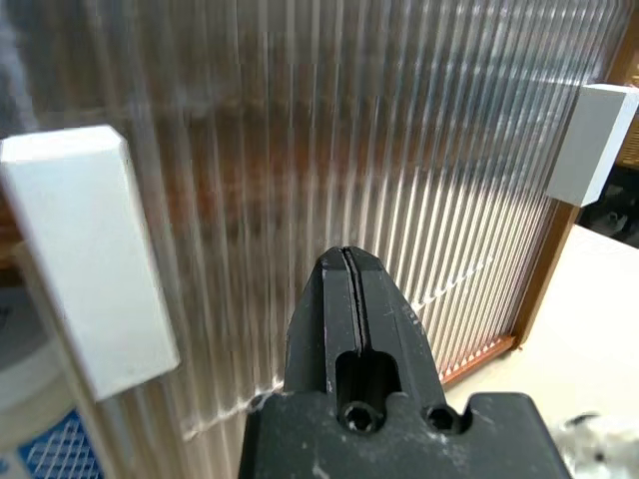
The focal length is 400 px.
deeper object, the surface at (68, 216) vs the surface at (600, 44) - The surface at (600, 44).
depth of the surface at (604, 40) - 192 mm.
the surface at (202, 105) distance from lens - 95 mm.
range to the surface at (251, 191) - 113 mm.
